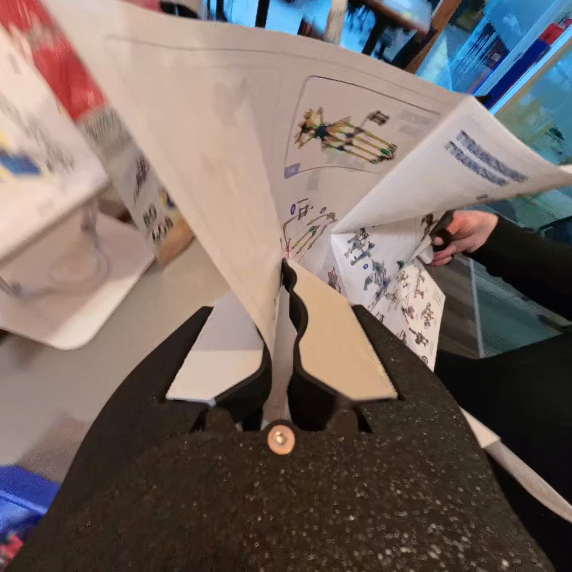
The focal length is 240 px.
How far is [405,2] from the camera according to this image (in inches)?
83.69

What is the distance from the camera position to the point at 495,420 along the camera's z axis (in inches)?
12.17

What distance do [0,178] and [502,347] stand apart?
2.77 meters

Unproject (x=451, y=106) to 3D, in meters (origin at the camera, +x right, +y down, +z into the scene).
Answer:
(0.108, -0.118, 0.157)

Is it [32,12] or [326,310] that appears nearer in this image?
[326,310]

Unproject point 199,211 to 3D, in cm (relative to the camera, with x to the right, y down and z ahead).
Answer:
(-2.3, -2.0, 6.4)

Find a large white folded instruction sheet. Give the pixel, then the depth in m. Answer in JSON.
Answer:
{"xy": [216, 149], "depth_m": 0.076}

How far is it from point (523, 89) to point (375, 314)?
14.553ft

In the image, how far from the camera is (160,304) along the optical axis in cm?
40.8

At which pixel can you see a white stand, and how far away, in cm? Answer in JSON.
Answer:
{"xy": [62, 278], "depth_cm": 37.1}

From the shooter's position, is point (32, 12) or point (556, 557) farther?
point (556, 557)

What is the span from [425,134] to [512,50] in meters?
5.66

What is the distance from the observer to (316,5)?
457.3cm

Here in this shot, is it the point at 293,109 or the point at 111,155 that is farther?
the point at 111,155

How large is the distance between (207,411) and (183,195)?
5.4 centimetres

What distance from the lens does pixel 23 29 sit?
0.608 ft

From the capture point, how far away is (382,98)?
0.14 meters

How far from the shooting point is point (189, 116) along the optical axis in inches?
2.54

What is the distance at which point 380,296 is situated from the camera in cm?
25.7
